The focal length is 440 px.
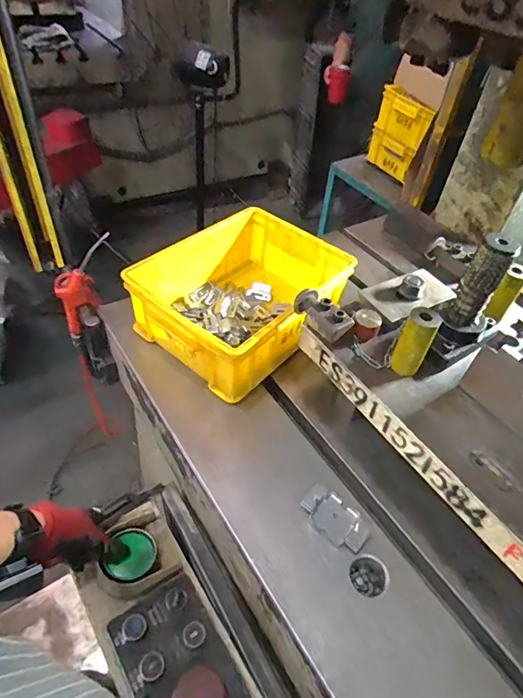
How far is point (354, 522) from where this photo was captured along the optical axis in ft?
1.928

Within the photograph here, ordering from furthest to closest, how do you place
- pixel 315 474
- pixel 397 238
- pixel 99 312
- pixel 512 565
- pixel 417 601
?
1. pixel 397 238
2. pixel 99 312
3. pixel 315 474
4. pixel 417 601
5. pixel 512 565

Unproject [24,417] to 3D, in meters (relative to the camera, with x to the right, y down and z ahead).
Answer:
(-0.980, 0.282, 1.871)

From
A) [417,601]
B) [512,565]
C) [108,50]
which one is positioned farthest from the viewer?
[108,50]

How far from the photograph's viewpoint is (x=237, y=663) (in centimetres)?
59.7

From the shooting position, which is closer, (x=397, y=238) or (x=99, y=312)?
(x=99, y=312)

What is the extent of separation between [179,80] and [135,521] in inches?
74.47

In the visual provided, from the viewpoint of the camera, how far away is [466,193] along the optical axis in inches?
39.03

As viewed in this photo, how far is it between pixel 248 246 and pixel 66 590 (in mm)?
1095

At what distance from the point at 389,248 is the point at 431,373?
1.858 ft

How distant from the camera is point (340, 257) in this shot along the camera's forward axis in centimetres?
79.8

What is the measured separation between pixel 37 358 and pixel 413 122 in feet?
5.626

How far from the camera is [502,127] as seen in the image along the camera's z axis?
372mm

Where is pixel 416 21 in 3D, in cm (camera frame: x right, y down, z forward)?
(14.7, -30.9, 39.9)

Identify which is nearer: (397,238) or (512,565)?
(512,565)

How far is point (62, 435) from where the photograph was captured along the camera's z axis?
1.858 meters

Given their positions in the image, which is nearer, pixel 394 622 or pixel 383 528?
pixel 394 622

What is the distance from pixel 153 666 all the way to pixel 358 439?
40.9cm

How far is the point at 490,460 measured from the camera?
0.530 metres

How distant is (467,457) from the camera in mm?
530

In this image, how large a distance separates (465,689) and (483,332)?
1.412ft

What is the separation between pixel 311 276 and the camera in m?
0.886

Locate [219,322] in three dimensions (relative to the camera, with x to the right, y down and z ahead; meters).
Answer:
(-0.073, -0.047, 0.773)
